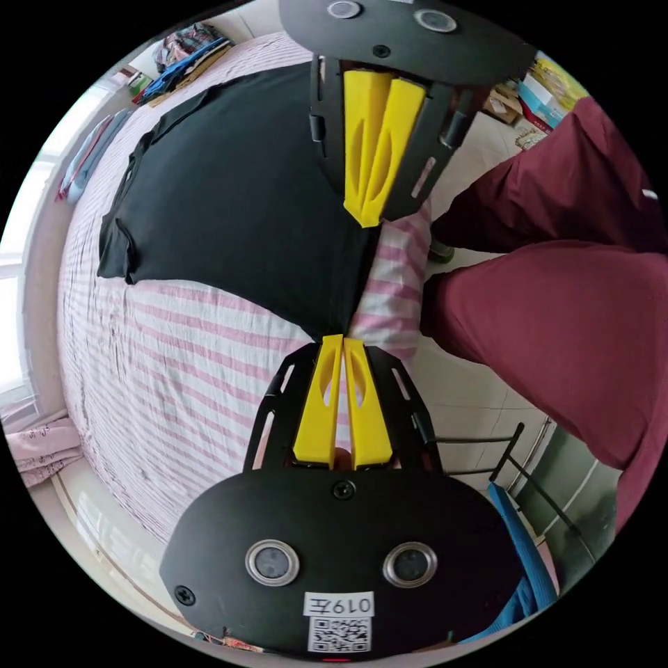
Judging from the image, how far is point column 470, row 261 from point column 286, row 177? Measure in inches.
Answer: Approximately 31.9 inches.
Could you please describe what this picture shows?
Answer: Two black grippers with yellow fingers are at the edge of a black garment laid on a pink-and-white striped bed, with a person in maroon trousers nearby.
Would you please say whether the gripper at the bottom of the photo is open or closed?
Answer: Nearly closed.
between the pink-striped bed at column 174, row 390 and point column 321, row 307 which is further from camera
Answer: The pink-striped bed at column 174, row 390.
Between point column 470, row 261 and the black t-shirt at column 237, row 188, which is further from where the shot was taken?
Answer: Point column 470, row 261.
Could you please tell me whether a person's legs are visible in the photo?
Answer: Yes, they are.
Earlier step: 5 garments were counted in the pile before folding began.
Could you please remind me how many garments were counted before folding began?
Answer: 5 garments
